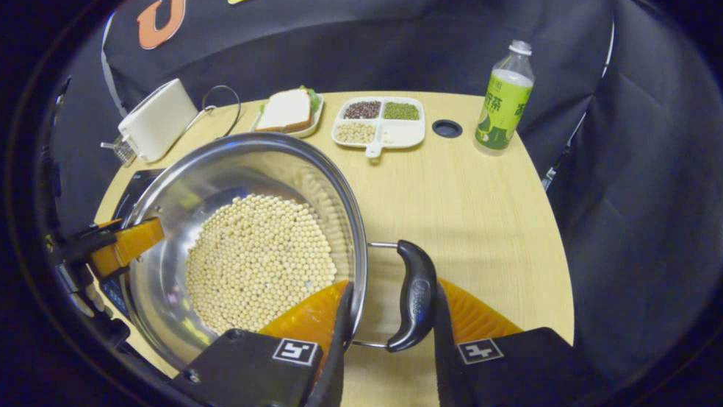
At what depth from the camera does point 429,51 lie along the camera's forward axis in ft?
1.52

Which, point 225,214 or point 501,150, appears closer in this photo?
point 225,214

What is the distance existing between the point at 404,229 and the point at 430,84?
1.659 feet

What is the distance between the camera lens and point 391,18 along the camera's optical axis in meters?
0.39

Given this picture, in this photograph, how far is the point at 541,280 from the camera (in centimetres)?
21.4

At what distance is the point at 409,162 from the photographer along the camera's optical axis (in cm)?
34.8

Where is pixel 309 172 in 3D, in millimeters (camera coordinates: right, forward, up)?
(-42, 186, 28)

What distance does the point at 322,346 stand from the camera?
0.07m

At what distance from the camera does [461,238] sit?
0.27m

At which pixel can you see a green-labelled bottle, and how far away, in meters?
[503, 101], 0.244 meters

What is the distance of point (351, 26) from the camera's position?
42.1 centimetres

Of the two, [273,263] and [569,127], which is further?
[569,127]

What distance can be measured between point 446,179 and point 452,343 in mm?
285

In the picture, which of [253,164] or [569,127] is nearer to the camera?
[253,164]

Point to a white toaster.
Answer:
(156, 120)

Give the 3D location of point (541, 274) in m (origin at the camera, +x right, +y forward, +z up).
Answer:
(0.219, 0.218, -0.105)

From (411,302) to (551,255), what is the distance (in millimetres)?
250

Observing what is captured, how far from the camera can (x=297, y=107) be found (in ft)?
1.35

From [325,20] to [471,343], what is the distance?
673 mm

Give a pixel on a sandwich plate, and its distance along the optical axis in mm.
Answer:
[289,114], 401 mm
